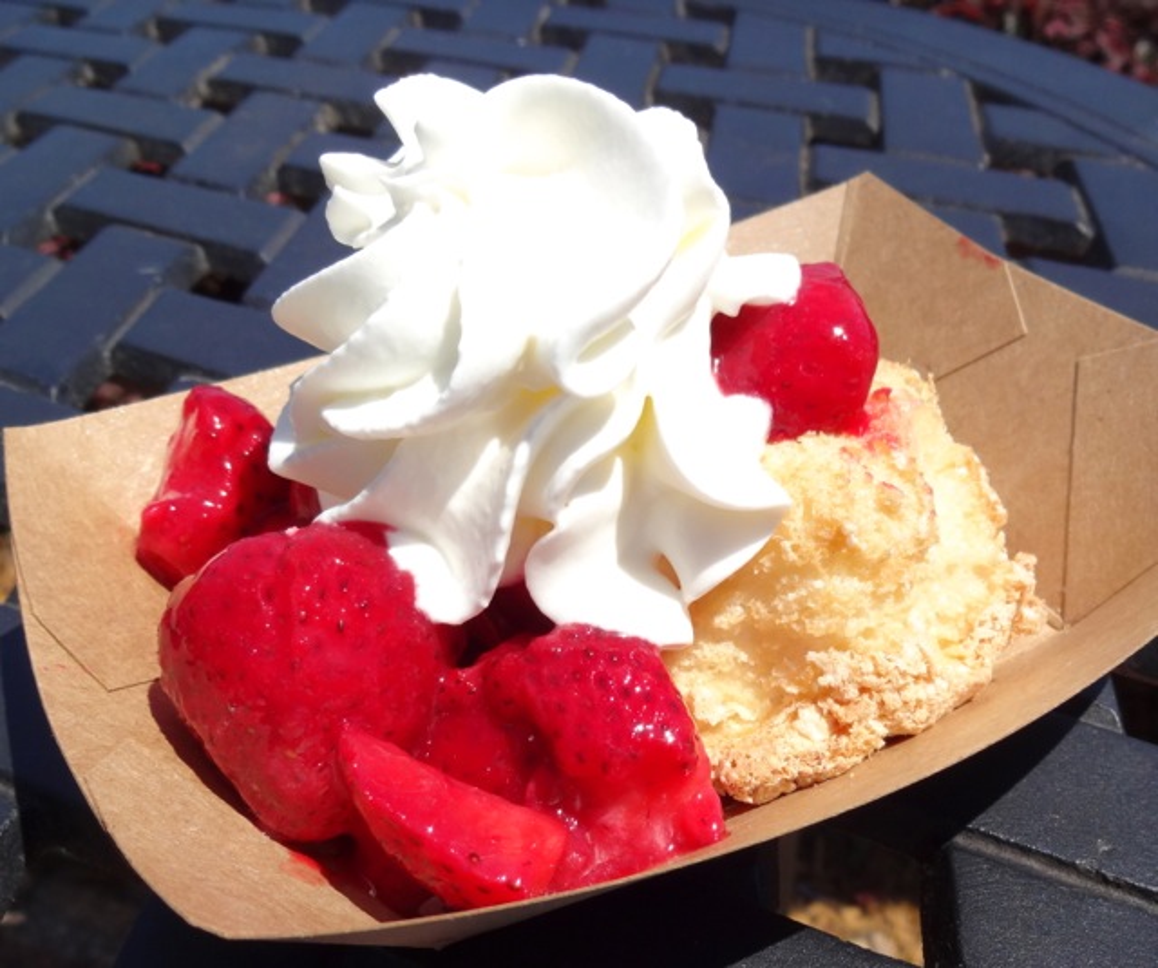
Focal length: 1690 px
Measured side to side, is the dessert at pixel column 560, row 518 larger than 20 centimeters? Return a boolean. False
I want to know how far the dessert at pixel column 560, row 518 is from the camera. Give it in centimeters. From the lens, the dessert at pixel column 560, row 518 is about 21.7 centimeters away.
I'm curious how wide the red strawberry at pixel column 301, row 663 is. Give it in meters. Width-wise, the red strawberry at pixel column 301, row 663 comes in at 0.037 meters.
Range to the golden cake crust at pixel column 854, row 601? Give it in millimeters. The camera sees the golden cake crust at pixel column 854, row 601 at a depth of 219 millimeters.
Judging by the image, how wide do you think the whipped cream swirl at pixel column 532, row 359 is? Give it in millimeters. The whipped cream swirl at pixel column 532, row 359 has a width of 71 millimeters.
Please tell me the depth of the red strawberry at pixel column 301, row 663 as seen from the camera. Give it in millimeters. The distance between the lens and the red strawberry at pixel column 301, row 663 is 201 millimeters.
